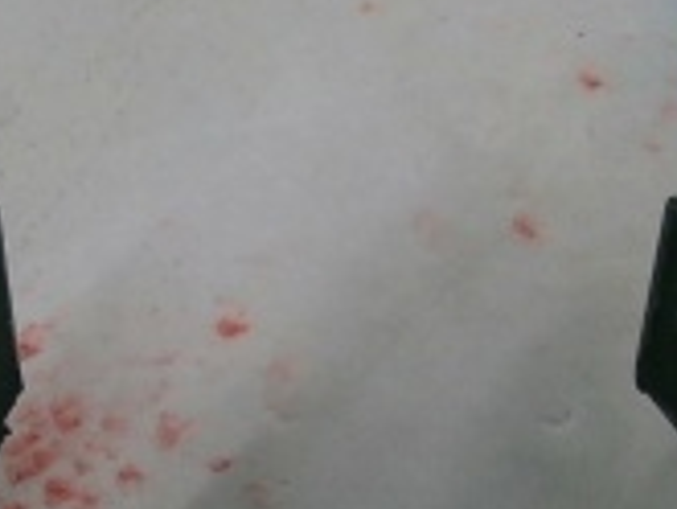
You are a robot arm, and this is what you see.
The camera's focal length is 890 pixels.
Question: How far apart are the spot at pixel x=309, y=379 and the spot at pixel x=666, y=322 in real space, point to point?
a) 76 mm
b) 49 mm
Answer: b)

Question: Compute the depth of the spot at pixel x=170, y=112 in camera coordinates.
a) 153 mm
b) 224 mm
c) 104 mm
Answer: a)

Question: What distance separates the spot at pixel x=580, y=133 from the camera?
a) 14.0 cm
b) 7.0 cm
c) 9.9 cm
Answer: a)

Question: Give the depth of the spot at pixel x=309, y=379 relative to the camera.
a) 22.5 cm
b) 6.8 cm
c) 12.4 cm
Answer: c)

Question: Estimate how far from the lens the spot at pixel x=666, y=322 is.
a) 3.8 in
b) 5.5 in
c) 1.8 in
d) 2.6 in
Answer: a)

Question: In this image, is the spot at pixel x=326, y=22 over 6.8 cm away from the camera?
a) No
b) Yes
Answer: b)

